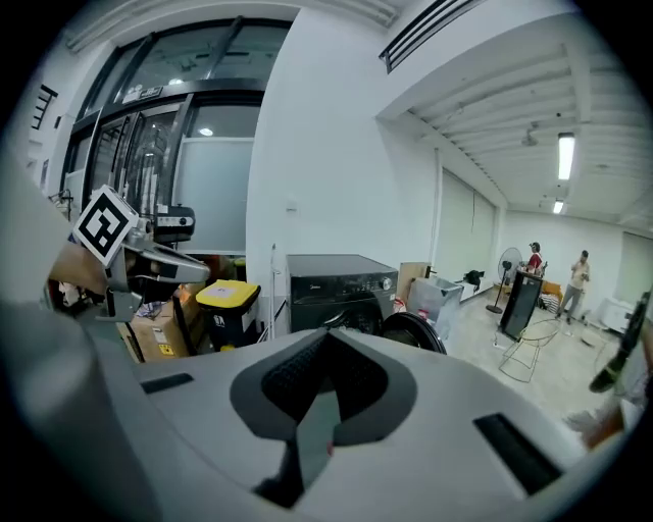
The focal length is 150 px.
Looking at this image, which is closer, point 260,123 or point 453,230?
point 260,123

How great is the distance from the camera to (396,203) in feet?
5.467

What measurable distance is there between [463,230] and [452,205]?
768mm

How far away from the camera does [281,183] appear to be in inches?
47.72

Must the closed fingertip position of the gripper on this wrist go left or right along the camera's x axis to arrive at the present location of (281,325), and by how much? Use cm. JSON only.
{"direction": "left", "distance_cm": 40.2}

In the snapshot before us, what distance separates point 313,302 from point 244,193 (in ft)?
4.383

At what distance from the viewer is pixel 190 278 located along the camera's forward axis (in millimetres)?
176

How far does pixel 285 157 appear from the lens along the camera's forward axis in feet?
3.860

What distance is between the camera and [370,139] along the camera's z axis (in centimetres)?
140.5

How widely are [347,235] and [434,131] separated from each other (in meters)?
2.051

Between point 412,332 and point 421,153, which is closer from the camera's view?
point 412,332

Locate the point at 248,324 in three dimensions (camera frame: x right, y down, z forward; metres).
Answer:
(-0.640, 0.534, 1.084)

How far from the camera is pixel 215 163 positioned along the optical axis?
1.207 metres

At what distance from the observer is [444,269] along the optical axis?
2.615 meters

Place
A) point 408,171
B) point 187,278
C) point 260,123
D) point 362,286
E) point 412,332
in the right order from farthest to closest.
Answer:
point 408,171 → point 260,123 → point 362,286 → point 412,332 → point 187,278

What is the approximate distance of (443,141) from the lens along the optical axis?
65.84 inches

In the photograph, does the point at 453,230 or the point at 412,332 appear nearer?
the point at 412,332

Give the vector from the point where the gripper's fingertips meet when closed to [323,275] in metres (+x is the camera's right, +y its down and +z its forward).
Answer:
(-0.016, 0.028, 0.568)

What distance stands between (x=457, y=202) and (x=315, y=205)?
9.647ft

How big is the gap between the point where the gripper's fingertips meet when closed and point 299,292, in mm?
568

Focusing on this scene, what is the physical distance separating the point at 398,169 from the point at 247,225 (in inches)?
68.51

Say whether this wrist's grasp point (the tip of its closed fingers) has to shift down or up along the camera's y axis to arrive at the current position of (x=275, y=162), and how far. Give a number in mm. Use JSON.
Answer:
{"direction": "up", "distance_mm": 866}

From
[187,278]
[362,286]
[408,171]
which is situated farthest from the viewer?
[408,171]

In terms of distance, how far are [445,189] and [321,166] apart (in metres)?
2.358

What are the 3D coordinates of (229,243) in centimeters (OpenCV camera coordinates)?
(-101.1, -14.5, 139.5)

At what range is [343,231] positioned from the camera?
149.6cm

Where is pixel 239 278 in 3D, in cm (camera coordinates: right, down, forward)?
(-123.9, 29.5, 193.9)
